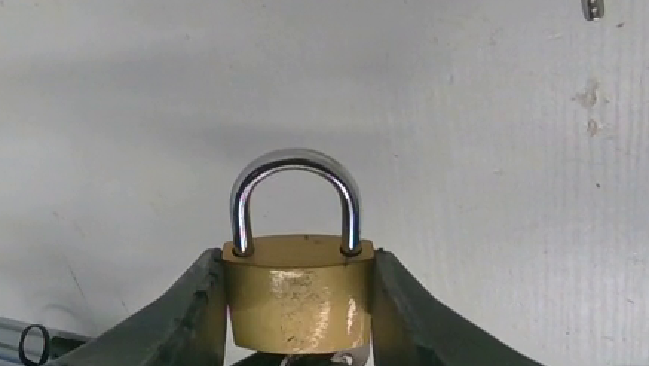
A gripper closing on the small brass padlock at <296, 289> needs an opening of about 4 cm.
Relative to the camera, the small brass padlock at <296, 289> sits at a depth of 14 cm.
